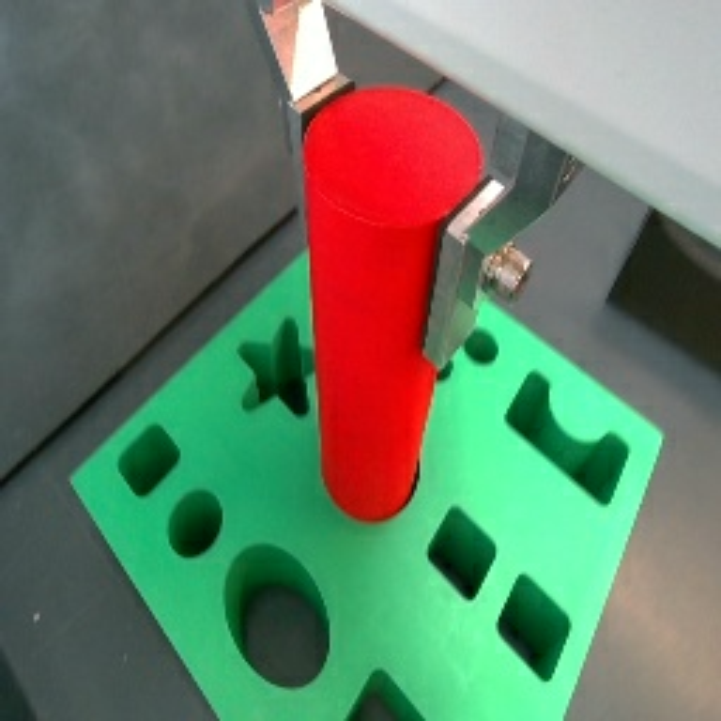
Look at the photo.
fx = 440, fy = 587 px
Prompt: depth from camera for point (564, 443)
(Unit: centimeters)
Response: approximately 25.2 centimeters

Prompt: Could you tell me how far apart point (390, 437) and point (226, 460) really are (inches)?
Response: approximately 4.2 inches

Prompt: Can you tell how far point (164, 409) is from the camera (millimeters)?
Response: approximately 248 millimeters

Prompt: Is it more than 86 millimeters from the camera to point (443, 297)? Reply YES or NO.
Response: YES

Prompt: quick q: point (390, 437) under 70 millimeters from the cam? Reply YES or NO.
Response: NO

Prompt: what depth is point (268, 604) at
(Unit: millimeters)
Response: approximately 247 millimeters

